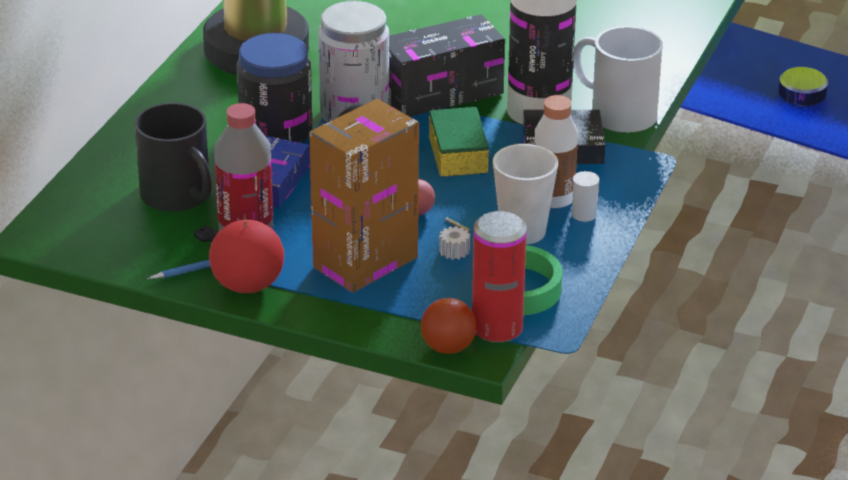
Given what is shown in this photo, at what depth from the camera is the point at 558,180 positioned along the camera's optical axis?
2687mm

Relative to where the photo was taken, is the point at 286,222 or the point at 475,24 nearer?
the point at 286,222

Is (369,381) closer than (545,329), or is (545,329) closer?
(545,329)

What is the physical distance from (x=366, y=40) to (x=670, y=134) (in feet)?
5.10

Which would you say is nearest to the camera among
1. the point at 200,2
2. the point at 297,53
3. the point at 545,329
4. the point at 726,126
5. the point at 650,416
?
the point at 545,329

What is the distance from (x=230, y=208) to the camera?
262.6 centimetres

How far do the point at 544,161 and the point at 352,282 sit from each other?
0.839 ft

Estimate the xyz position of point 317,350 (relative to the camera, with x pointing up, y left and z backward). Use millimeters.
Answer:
(-115, 111, -2525)

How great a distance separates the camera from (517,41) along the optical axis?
2.79 meters

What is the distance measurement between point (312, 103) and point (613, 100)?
0.36 m

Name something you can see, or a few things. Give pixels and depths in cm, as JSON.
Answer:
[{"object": "can", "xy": [499, 276], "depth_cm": 245.3}]

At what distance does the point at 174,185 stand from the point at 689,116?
1776 mm

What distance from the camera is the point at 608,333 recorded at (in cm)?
377.0

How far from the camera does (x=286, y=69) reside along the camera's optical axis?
8.982 ft

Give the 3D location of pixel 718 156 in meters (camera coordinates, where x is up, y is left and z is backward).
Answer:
(0.144, -0.507, -4.180)

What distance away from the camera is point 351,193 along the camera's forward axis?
8.205 ft

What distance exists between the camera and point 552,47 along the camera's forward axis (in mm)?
2782

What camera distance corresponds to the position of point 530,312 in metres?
2.54
